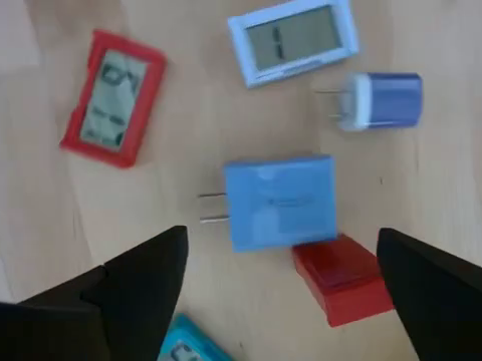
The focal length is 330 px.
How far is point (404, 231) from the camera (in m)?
0.201
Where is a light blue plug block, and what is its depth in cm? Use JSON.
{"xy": [277, 201], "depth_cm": 16.2}
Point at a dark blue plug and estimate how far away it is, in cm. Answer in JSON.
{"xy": [384, 100], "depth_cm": 15.9}
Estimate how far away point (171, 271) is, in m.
0.091
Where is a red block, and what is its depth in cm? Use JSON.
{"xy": [342, 281], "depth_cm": 14.2}
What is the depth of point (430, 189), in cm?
20.0
